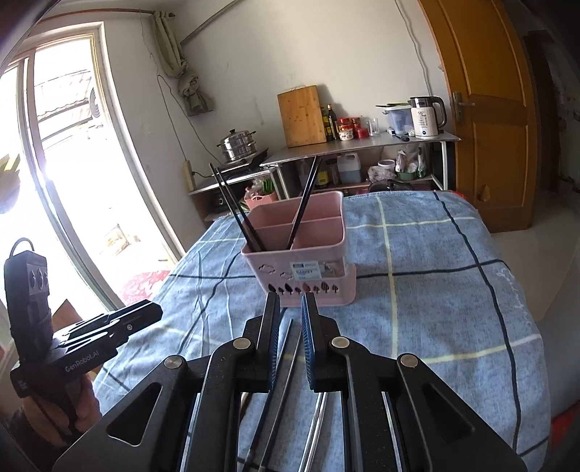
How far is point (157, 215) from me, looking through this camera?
1.39m.
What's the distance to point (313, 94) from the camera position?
1.31m.
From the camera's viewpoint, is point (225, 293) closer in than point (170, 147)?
Yes.
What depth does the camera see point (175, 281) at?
0.51m.
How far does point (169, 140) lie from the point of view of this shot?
1.35m.
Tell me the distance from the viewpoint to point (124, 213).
2.95m.
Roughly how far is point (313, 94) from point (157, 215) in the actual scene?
1.40m.
